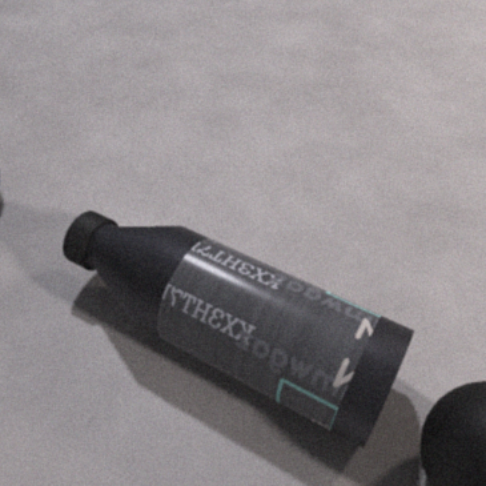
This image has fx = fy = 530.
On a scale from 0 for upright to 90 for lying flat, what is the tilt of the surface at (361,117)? about 90°
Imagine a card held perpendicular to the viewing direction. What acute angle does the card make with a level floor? about 42°
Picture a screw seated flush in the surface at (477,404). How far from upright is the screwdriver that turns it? about 36°
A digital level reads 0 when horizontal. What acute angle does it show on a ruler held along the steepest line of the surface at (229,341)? about 58°
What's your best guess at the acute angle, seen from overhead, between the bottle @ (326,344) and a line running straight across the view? about 30°
